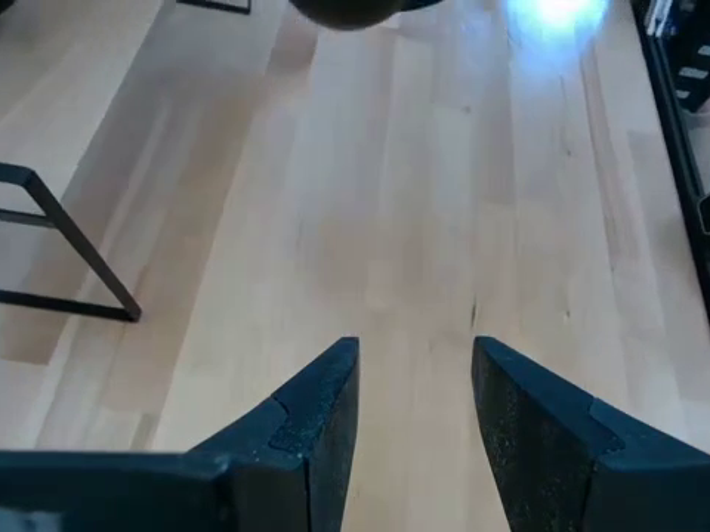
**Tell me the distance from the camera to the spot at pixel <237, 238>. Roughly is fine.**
17 inches

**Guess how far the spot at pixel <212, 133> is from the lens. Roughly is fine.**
19 inches

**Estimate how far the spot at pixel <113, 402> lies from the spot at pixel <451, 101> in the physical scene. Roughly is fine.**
18 inches

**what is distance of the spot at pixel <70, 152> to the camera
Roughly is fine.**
11 inches

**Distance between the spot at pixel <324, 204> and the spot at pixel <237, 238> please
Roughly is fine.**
3 inches

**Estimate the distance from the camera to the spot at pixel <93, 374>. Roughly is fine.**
14 inches

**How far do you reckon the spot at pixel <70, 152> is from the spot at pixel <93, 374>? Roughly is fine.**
7 inches

